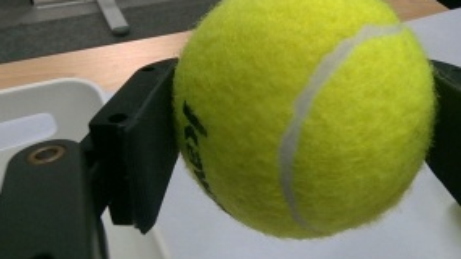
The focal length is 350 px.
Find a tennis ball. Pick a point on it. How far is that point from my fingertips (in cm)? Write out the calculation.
Where the fingertips would meet: at (290, 98), depth: about 10.8 cm
Tennis ball: at (304, 93), depth: about 7.2 cm
Forward = object depth - fingertip depth = 7.2 - 10.8 = -3.6 cm
Right of the fingertips: about 0.1 cm
Down from the fingertips: about 0.0 cm
Straight-line distance = sqrt(forward^2 + right^2 + down^2) = sqrt((-3.6)^2 + 0.1^2 + 0.0^2) = 3.6 cm
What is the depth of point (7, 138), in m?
0.273
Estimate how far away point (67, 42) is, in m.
1.408
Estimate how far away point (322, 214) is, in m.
0.081
